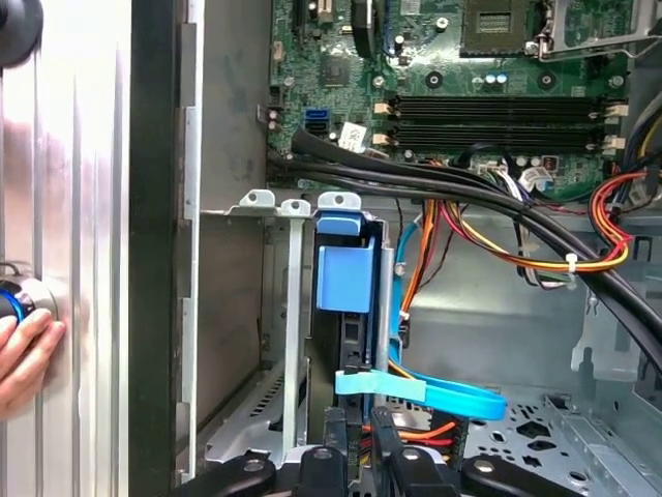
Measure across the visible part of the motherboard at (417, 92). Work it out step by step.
Physical span ≈ 23.8 cm
Opposite edges: (270, 85), (624, 103)
Span in the image = √((624 - 270)² + (103 - 85)²) = 354 px
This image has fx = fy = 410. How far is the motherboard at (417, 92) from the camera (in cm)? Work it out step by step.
Depth = focal length · physical span / span in the image = 410 · 23.8 / 354 = 27.6 cm
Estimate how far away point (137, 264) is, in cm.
16.2
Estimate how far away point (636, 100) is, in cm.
27.6
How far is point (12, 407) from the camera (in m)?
0.359
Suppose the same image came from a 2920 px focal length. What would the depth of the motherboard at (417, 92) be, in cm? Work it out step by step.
Depth = focal length · physical span / span in the image = 2920 · 23.8 / 354 = 196.3 cm
